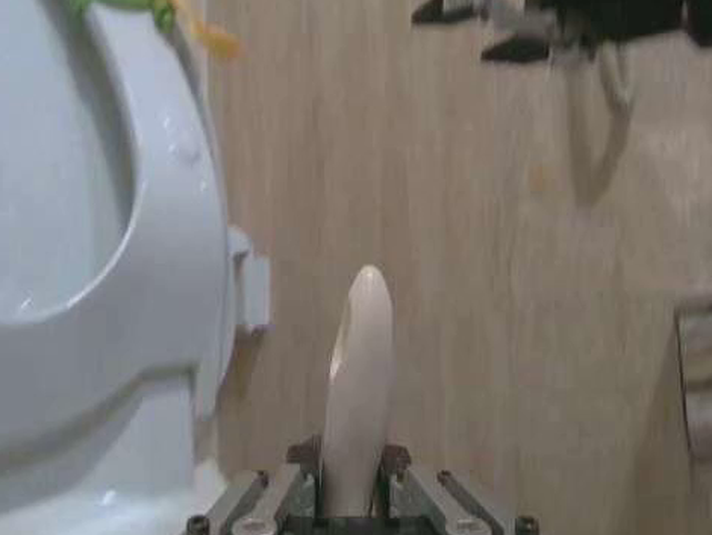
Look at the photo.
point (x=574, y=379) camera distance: 59 centimetres
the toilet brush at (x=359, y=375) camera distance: 18 centimetres
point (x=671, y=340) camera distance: 54 centimetres
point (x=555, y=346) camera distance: 60 centimetres
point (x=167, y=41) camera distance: 50 centimetres
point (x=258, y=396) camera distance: 86 centimetres
